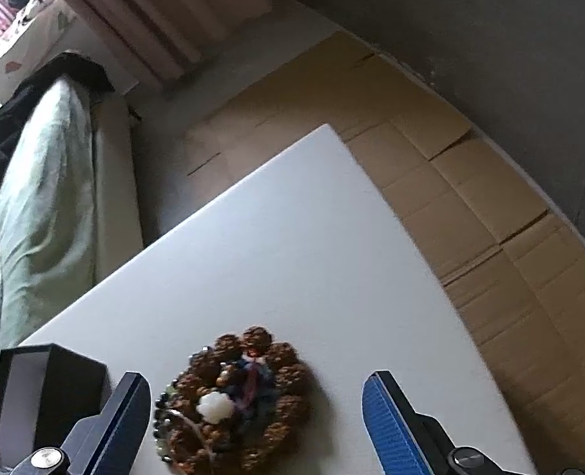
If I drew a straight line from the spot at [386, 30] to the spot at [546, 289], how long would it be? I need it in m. roughly 0.727 metres
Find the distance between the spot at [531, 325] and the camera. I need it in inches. Maybe 21.6 inches.
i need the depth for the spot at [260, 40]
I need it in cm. Roughly 142.1 centimetres.
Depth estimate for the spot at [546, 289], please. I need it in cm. 56.5 centimetres from the camera.
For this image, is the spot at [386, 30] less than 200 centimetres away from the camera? Yep
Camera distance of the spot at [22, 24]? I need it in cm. The spot at [22, 24] sits about 122.0 centimetres away.
